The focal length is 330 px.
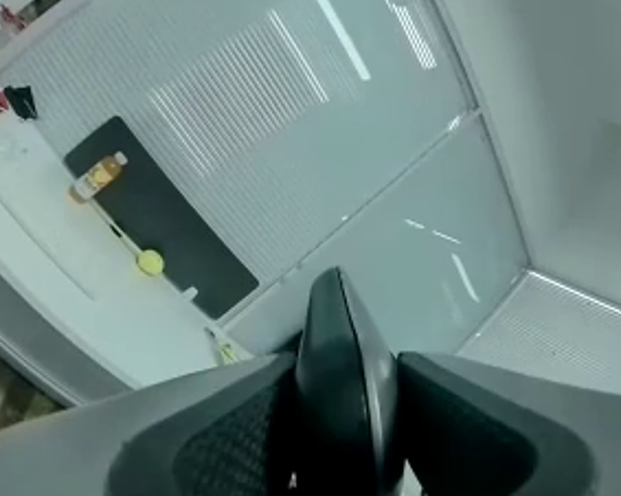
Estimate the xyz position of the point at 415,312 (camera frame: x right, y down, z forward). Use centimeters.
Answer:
(49.2, 31.7, 152.9)

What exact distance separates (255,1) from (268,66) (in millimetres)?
218

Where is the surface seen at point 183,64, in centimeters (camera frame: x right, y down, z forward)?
(-39.4, -53.1, 87.3)

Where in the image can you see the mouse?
(341, 411)

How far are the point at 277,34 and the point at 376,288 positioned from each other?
1.055m

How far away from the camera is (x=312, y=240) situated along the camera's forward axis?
1.230m

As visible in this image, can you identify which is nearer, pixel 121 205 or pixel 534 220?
pixel 121 205

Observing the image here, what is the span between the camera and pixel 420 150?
49.70 inches

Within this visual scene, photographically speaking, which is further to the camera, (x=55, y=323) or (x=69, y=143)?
(x=69, y=143)

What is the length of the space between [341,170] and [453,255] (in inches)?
28.80

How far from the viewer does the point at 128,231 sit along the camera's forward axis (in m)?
0.983

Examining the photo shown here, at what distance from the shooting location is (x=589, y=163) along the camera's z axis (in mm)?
1588

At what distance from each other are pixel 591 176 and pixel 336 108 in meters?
1.729

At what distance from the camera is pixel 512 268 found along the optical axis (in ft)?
5.580

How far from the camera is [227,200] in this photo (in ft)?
3.513

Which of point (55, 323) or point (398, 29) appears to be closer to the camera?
point (55, 323)

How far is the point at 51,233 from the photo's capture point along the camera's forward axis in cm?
63.1

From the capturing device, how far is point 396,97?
1147mm
